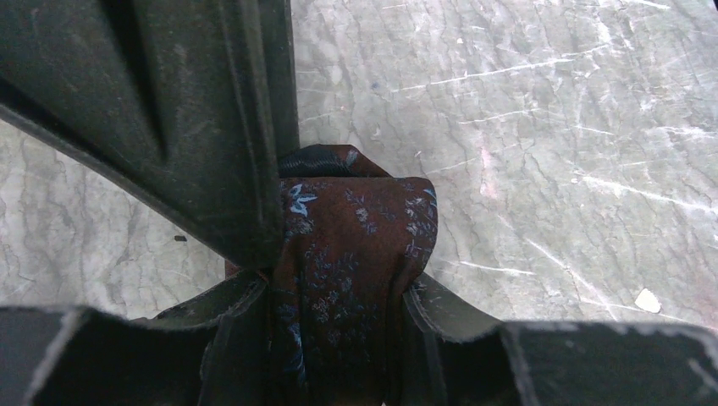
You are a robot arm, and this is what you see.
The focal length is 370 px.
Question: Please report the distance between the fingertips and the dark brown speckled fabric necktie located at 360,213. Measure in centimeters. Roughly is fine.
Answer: 4 centimetres

